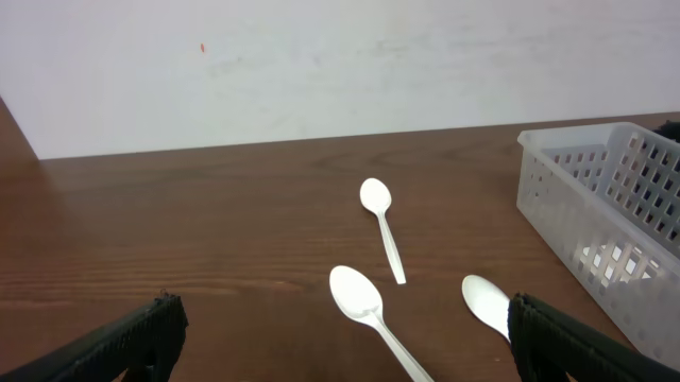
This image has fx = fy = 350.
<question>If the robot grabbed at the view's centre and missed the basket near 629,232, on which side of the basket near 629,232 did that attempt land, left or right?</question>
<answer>left</answer>
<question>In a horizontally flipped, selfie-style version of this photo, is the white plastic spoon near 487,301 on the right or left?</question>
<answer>left</answer>
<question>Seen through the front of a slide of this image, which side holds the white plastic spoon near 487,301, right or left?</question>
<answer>right</answer>
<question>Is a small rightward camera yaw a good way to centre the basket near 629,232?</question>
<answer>yes</answer>
